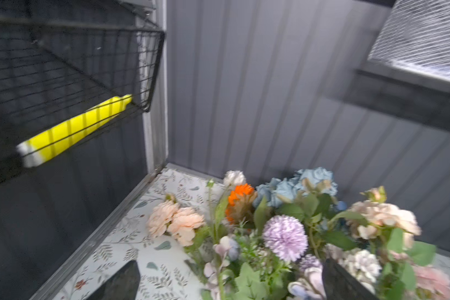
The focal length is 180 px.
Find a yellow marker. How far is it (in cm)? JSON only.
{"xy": [75, 130], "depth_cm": 14.1}
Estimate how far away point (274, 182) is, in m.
0.402
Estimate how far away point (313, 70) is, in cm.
38.2
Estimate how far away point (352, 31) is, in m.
0.336
